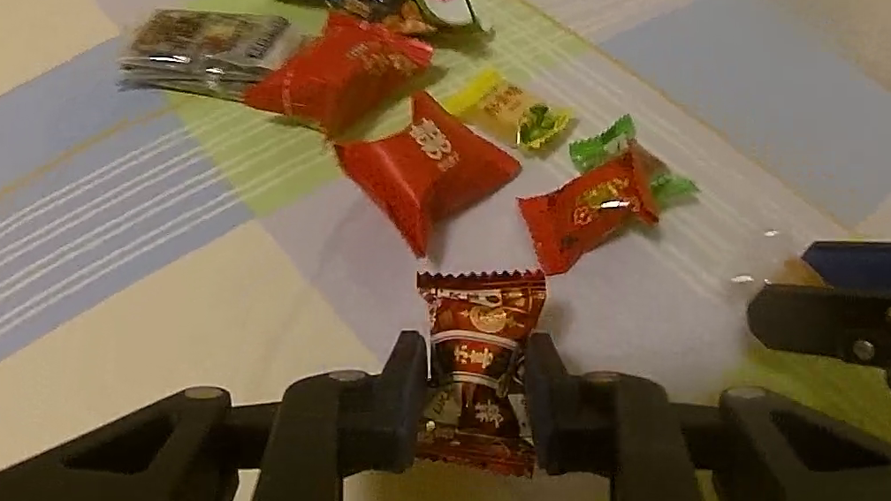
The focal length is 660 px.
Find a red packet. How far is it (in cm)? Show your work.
Position in the image: (567, 220)
Endpoints: (532, 240), (649, 186)
Span in pixels = √((649 − 532)² + (240 − 186)²) = 129 px
Physical span ≈ 4.5 cm
Depth = focal length × physical span / span in pixels = 660 × 4.5 / 129 = 23.0 cm
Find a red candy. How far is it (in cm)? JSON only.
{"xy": [434, 168], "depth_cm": 21.2}
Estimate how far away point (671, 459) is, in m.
0.077
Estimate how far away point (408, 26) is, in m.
0.284
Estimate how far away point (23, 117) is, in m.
0.250
